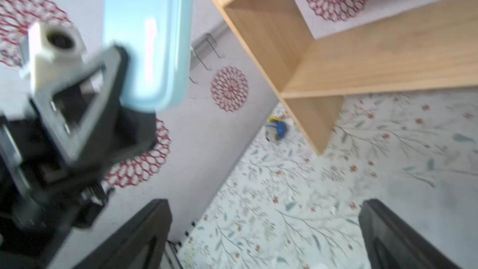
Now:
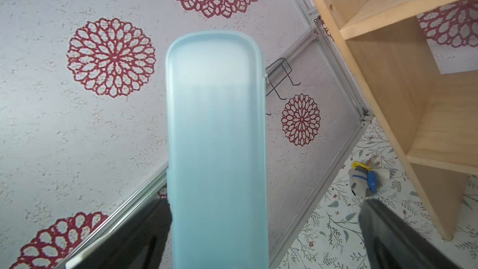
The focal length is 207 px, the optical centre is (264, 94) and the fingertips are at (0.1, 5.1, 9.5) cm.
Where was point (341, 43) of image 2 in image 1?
[221, 10]
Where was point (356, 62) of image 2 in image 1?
[234, 25]
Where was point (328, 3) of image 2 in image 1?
out of view
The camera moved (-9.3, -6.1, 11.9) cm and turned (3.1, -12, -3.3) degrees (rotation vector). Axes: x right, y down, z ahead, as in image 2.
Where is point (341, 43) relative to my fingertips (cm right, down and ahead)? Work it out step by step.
In image 1: (221, 10)
Lens distortion: small
Without the rotation = (221, 10) rotated by (-3.1, 12, 3.3) degrees = (270, 23)
Disparity in x = 270 - 341 = -71 px
Pixels from centre = 270 - 264 = 6 px
Depth = (focal length * move right - pixels from centre * move ahead) / disparity = (207 * (-9.3) - 6 * 11.9) / (-71) = (-1925.1 - 71.4) / (-71) = -1996.5 / (-71) = 28.1 cm
Right of the camera ~ 10.4 cm
Down from the camera ~ -6.4 cm
From the fingertips = (right, down, depth) - fingertips = (10.4, -6.4, 28.1) - (0.1, 5.1, 9.5) = (10.3, -11.5, 18.6) cm
Between the fingers? no
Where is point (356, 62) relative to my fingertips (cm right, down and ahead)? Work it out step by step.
In image 1: (234, 25)
Lens distortion: small
Without the rotation = (234, 25) rotated by (-3.1, 12, 3.3) degrees = (281, 37)
Disparity in x = 281 - 356 = -75 px
Pixels from centre = 281 - 264 = 17 px
Depth = (focal length * move right - pixels from centre * move ahead) / disparity = (207 * (-9.3) - 17 * 11.9) / (-75) = (-1925.1 - 202.3) / (-75) = -2127.4 / (-75) = 28.4 cm
Right of the camera ~ 12.5 cm
Down from the camera ~ -4.1 cm
From the fingertips = (right, down, depth) - fingertips = (12.5, -4.1, 28.4) - (0.1, 5.1, 9.5) = (12.4, -9.2, 18.9) cm
Between the fingers? no
